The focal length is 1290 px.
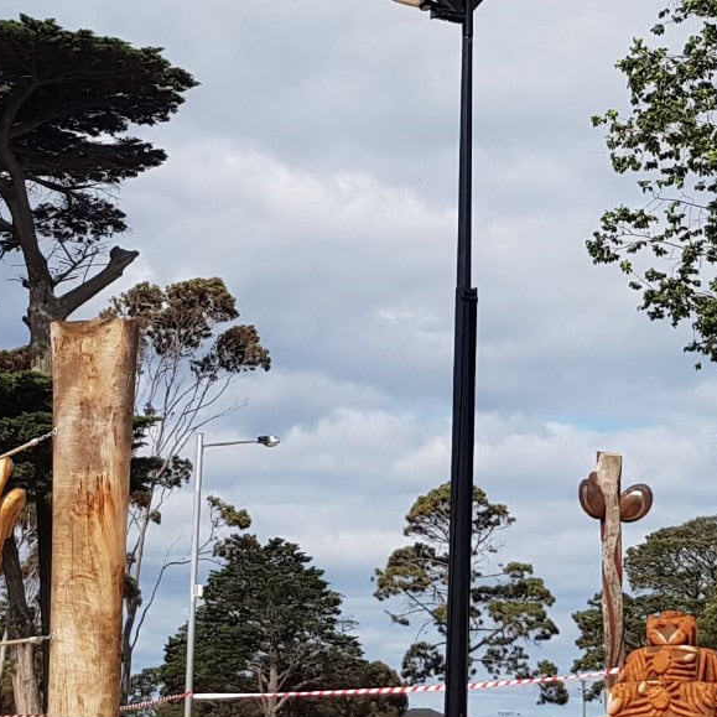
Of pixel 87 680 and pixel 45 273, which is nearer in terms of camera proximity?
pixel 87 680

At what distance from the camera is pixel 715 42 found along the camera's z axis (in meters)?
16.6

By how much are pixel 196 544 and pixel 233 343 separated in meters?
11.0

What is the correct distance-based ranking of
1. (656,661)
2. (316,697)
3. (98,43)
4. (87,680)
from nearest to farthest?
1. (87,680)
2. (656,661)
3. (98,43)
4. (316,697)

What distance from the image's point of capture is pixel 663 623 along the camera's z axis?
17.1 m

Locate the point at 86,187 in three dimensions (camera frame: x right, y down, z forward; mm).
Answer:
(-6310, -3961, 29932)

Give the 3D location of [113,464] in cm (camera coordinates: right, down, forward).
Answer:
(-127, 55, 673)

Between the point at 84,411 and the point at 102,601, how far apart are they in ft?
3.21

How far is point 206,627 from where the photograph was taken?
33.8 metres

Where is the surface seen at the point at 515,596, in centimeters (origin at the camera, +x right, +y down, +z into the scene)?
(428, 646, 3511)

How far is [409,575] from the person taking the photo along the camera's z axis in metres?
35.5

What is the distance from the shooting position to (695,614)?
3820 cm

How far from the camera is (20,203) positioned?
28.3m

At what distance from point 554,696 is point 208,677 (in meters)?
9.18

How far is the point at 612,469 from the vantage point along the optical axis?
19.6 m

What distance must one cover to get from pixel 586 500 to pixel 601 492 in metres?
0.26

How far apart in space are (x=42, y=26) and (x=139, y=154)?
390 centimetres

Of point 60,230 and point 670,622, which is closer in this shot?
point 670,622

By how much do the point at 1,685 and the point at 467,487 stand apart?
83.9ft

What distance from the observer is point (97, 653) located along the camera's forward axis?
262 inches

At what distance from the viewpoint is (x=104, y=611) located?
6677 millimetres

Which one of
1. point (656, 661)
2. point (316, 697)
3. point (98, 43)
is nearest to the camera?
point (656, 661)
